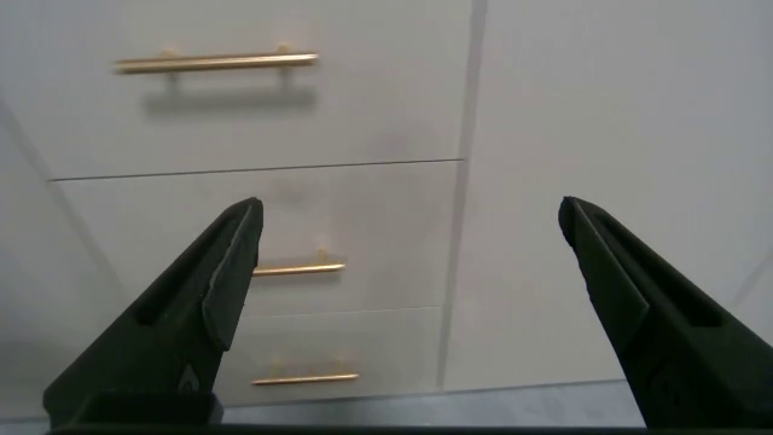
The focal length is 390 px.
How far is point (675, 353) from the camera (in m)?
0.08
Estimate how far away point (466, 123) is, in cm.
34.3
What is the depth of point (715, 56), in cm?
31.3
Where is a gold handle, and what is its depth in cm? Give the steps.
Pixel: (280, 59)
Edges: (115, 65), (317, 55)
Apparent size = √((317 - 115)² + (65 - 55)²) = 202 px
Actual size ≈ 14.6 cm
Distance = focal length · actual size / apparent size = 390 · 14.6 / 202 = 28.2 cm
